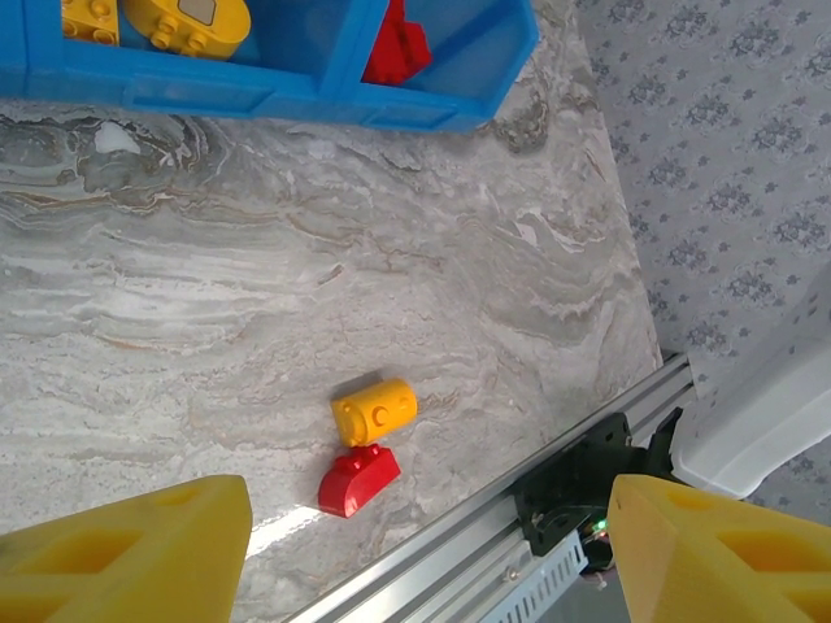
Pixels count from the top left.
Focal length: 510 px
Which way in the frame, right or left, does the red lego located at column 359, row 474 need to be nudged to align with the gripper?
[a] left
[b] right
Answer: [b] right
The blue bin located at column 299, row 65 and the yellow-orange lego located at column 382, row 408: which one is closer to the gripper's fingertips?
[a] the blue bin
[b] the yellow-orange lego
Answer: [b] the yellow-orange lego
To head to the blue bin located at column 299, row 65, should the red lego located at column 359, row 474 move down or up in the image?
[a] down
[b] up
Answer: [b] up
